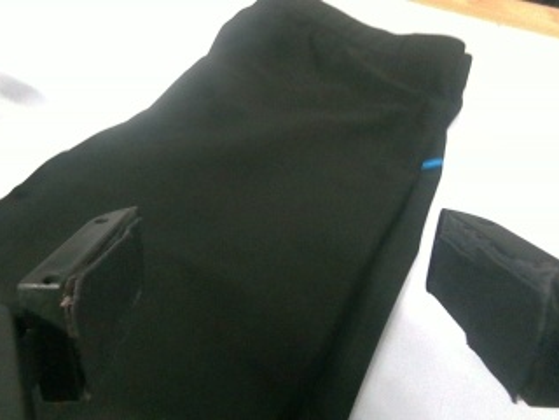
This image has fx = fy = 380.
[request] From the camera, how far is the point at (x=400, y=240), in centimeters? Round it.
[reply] Its depth is about 19 centimeters.
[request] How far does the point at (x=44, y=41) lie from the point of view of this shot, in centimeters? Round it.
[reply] The camera is 30 centimeters from the point at (x=44, y=41).
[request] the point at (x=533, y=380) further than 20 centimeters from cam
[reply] nope
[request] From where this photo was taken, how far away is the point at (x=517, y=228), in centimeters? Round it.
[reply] About 20 centimeters.
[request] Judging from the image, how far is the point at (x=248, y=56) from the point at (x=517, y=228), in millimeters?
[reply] Somewhere around 205 millimeters.
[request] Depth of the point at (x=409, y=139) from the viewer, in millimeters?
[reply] Depth: 229 millimeters.
